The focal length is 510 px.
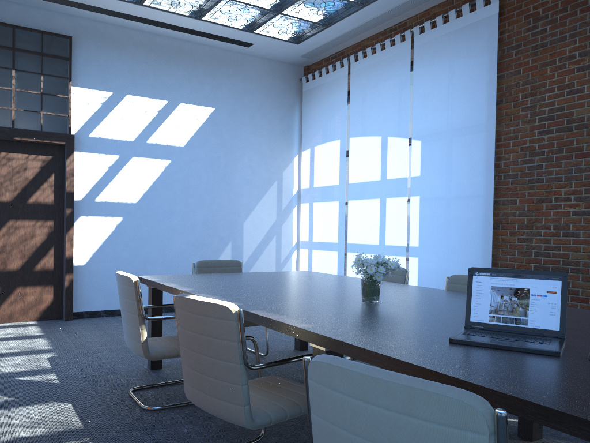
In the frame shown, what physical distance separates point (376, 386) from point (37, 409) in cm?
310

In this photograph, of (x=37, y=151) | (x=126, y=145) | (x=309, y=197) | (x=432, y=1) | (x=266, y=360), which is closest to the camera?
(x=266, y=360)

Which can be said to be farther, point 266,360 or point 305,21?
point 305,21

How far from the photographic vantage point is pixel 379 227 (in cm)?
688

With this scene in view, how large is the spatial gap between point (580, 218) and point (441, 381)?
3843 millimetres

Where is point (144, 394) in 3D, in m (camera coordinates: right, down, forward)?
(-1.12, 1.13, 3.80)

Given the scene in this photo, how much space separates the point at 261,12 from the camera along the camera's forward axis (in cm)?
653

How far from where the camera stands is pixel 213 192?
782 centimetres

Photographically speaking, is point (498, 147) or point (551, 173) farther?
point (498, 147)

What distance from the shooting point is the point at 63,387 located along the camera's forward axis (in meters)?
3.93

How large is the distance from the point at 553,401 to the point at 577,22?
15.1 feet

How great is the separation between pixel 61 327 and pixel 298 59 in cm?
533

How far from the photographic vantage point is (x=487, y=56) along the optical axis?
5.44 meters

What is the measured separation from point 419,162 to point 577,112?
1.90 meters

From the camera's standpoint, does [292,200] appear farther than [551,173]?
Yes

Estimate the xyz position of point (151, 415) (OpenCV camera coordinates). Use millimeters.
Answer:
(-949, 1146, 3382)

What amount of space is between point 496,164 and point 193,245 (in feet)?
14.4

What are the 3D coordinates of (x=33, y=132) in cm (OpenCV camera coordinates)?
(-329, -138, 642)

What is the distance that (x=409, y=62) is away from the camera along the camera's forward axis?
6.42 meters

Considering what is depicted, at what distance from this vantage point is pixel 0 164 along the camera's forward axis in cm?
637

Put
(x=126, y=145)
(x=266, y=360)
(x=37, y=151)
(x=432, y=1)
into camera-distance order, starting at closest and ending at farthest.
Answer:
(x=266, y=360)
(x=432, y=1)
(x=37, y=151)
(x=126, y=145)

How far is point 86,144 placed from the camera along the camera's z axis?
6.84 meters

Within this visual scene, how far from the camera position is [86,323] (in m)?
6.55
